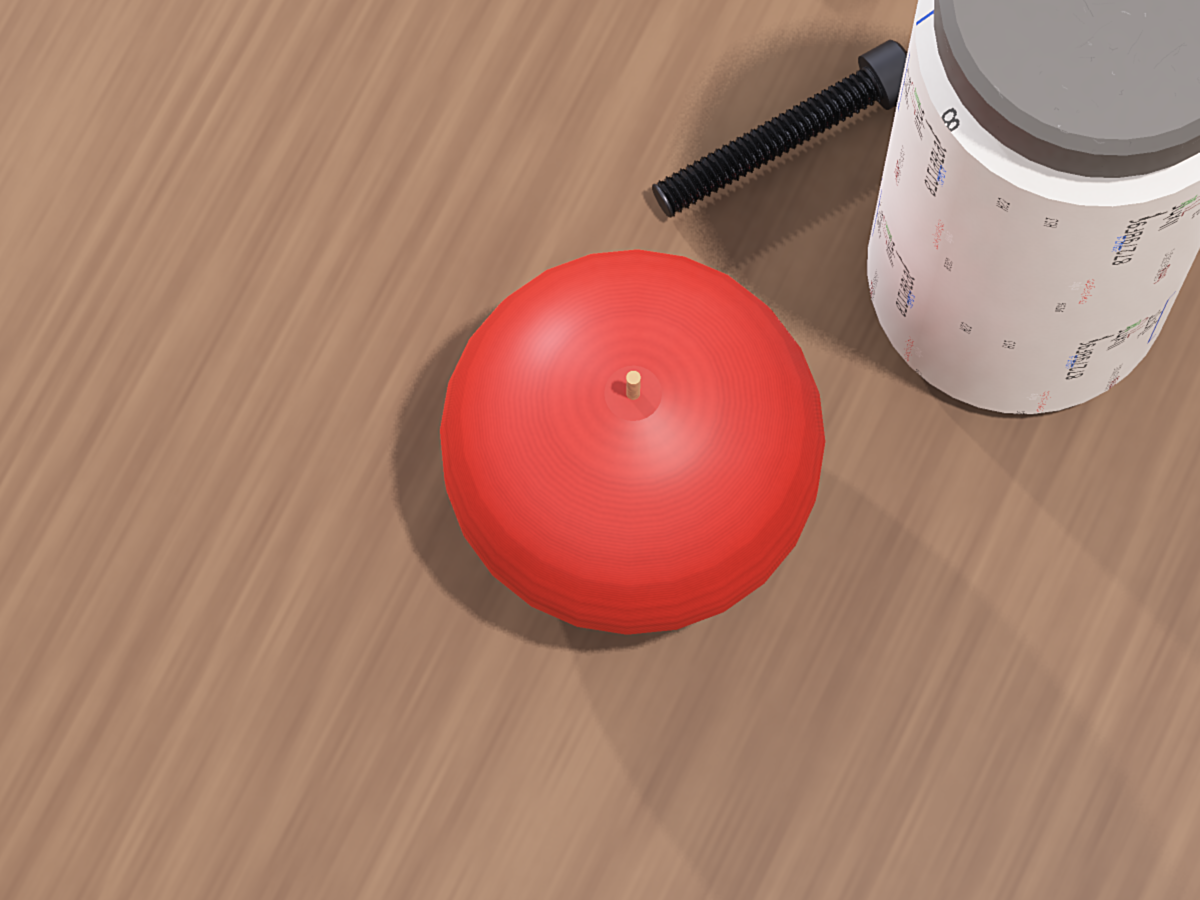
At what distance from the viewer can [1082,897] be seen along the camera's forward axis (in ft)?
2.395

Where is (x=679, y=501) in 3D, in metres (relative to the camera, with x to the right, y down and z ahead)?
(0.014, 0.009, 0.687)

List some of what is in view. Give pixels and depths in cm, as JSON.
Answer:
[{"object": "bolt", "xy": [788, 129], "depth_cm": 76.2}]

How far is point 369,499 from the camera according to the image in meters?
0.751

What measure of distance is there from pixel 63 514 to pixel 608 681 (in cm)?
11.3

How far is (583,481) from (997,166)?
0.342 ft

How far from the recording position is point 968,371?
73.1cm

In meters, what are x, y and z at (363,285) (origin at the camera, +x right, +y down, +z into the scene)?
(-0.048, -0.033, 0.763)

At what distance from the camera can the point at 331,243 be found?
76.5 cm

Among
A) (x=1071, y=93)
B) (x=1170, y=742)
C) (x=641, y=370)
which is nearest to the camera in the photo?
(x=1071, y=93)

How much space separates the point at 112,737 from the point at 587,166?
0.149 metres

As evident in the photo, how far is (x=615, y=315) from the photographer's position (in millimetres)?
694

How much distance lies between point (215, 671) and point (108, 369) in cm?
6.6

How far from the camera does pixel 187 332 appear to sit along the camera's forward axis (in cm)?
76.1

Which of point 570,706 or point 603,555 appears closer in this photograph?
point 603,555

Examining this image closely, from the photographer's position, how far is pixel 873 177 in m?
0.769

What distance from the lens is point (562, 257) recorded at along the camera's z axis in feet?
2.508

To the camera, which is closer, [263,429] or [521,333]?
[521,333]
